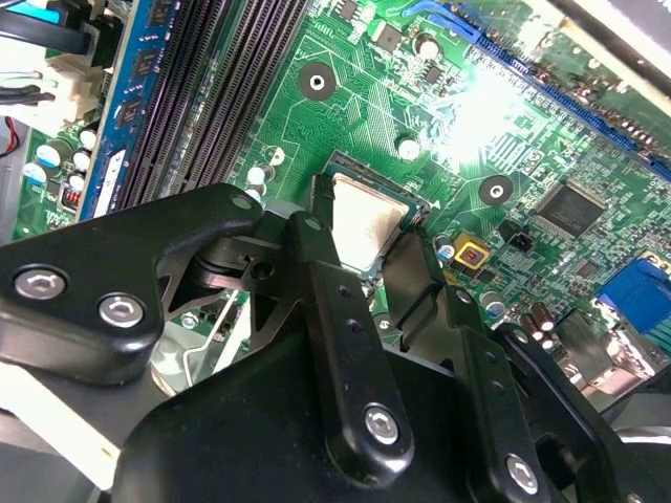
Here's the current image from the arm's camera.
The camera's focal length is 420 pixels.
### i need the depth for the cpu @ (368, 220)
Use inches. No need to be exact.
Looks like 6 in.

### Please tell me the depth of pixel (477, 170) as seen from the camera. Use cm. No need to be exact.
It's 15 cm away.

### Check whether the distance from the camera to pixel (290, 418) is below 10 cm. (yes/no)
Yes

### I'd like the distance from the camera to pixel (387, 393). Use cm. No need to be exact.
Maybe 7 cm.

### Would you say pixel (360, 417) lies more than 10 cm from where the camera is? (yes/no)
No

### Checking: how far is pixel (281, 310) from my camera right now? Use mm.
It's about 100 mm away.

